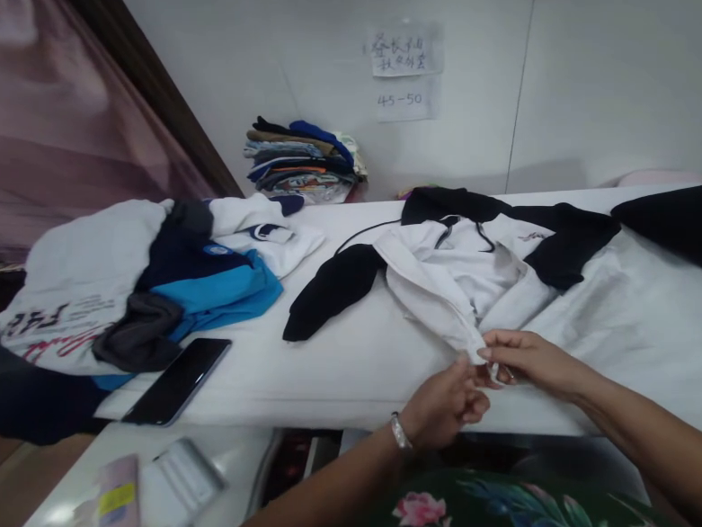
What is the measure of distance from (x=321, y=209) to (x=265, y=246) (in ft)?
1.070

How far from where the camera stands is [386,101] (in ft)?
3.885

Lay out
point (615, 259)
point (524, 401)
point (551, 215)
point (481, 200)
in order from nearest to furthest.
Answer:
point (524, 401), point (615, 259), point (551, 215), point (481, 200)

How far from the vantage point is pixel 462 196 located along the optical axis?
831 millimetres

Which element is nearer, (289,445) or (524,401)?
(524,401)

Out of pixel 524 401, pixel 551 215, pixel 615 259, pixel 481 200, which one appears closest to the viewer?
pixel 524 401

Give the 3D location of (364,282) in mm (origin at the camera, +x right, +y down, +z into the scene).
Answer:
(31, 49, 585)

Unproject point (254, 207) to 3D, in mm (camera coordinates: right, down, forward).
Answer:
(-248, -199, 787)

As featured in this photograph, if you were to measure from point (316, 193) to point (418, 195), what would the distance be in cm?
52.7

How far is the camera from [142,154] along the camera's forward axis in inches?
63.74

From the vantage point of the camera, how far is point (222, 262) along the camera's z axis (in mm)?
651

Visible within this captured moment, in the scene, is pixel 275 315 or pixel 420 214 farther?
pixel 420 214

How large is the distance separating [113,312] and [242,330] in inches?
8.44

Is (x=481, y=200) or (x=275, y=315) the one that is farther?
(x=481, y=200)

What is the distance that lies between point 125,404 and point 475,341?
1.760 feet

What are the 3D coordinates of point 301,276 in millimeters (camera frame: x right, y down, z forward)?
(-111, 37, 689)

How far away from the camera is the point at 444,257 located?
60.3 cm

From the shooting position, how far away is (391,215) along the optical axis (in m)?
0.879

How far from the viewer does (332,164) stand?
1.206 metres

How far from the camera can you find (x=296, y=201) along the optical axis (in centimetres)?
103.0

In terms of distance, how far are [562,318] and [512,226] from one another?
1.173ft

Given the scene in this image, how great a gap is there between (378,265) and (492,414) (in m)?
0.374

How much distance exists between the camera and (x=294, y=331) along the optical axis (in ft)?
1.696
